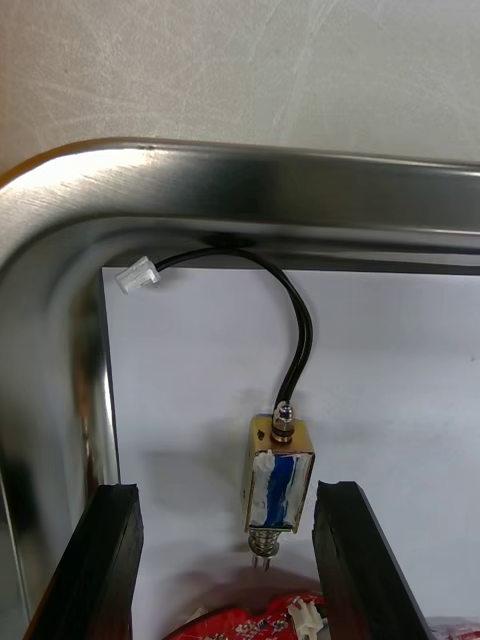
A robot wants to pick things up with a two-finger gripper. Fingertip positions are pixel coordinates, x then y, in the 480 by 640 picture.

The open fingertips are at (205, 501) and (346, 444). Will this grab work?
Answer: Yes

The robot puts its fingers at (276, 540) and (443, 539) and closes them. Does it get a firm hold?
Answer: No

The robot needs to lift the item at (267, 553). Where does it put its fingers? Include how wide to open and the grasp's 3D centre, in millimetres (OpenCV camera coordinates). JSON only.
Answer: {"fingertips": [[205, 470], [345, 477]], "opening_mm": 42, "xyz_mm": [14, 48, 116]}

